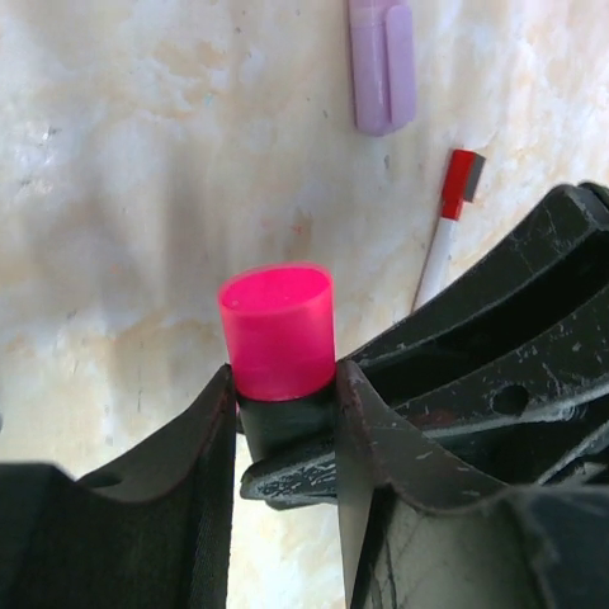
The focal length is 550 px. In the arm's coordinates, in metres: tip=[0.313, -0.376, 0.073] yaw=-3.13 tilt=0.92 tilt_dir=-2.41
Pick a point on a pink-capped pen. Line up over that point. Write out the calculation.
Pink-capped pen: at (278, 330)
Going straight down, the gripper lands at: (177, 325)
Offset right in the image: about -0.015 m (measured in the arm's xy plane; from this camera angle, the point appears right of the landing spot)
Offset up in the image: about 0.020 m
Image right, in the arm's axes = (cos(yaw), sin(yaw)) = (cos(-3.13), sin(-3.13)) = (-1.000, -0.012)
Image up, in the arm's axes = (-sin(yaw), cos(yaw)) = (0.012, -1.000)
Move = offset right * image right + offset up * image up = -0.015 * (-1.000, -0.012) + 0.020 * (0.012, -1.000) = (0.015, -0.020) m
Target = tip + move = (0.313, -0.376) + (0.015, -0.020) = (0.328, -0.396) m
Distance to move = sqrt(0.015^2 + (-0.020)^2) = 0.025 m
Lined up already (within 0.02 m)? 0.025 >= 0.02, so no
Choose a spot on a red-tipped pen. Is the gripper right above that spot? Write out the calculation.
Red-tipped pen: at (443, 231)
Going straight down, the gripper lands at: (177, 325)
Offset right in the image: about 0.151 m
Offset up in the image: about 0.013 m
Image right, in the arm's axes = (cos(yaw), sin(yaw)) = (cos(-3.13), sin(-3.13)) = (-1.000, -0.012)
Image up, in the arm's axes = (-sin(yaw), cos(yaw)) = (0.012, -1.000)
Move = offset right * image right + offset up * image up = 0.151 * (-1.000, -0.012) + 0.013 * (0.012, -1.000) = (-0.151, -0.015) m
Target = tip + move = (0.313, -0.376) + (-0.151, -0.015) = (0.162, -0.391) m
Distance to move = sqrt((-0.151)^2 + (-0.015)^2) = 0.152 m
Lined up (within 0.02 m)? 0.152 >= 0.02, so no
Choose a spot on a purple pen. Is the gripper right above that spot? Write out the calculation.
Purple pen: at (381, 65)
Going straight down, the gripper lands at: (177, 325)
Offset right in the image: about 0.078 m
Offset up in the image: about 0.085 m
Image right, in the arm's axes = (cos(yaw), sin(yaw)) = (cos(-3.13), sin(-3.13)) = (-1.000, -0.012)
Image up, in the arm's axes = (-sin(yaw), cos(yaw)) = (0.012, -1.000)
Move = offset right * image right + offset up * image up = 0.078 * (-1.000, -0.012) + 0.085 * (0.012, -1.000) = (-0.077, -0.086) m
Target = tip + move = (0.313, -0.376) + (-0.077, -0.086) = (0.236, -0.462) m
Distance to move = sqrt((-0.077)^2 + (-0.086)^2) = 0.115 m
Lined up (within 0.02 m)? 0.115 >= 0.02, so no
